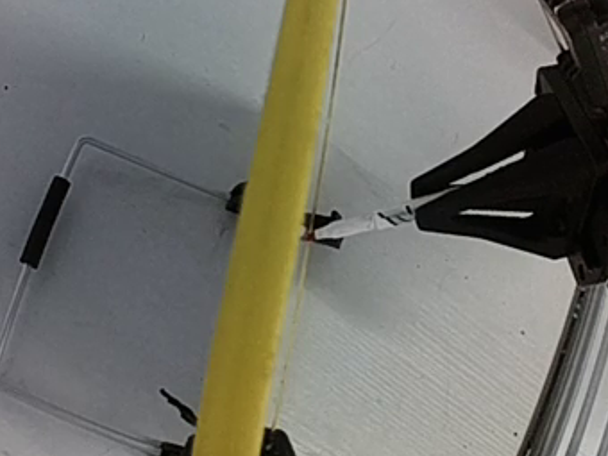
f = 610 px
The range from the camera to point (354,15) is 474 millimetres.
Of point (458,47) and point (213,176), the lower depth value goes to point (213,176).
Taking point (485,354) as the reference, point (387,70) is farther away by 63 millimetres.
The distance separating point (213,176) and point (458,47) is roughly 264 millimetres.
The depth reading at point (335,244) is 385 millimetres.
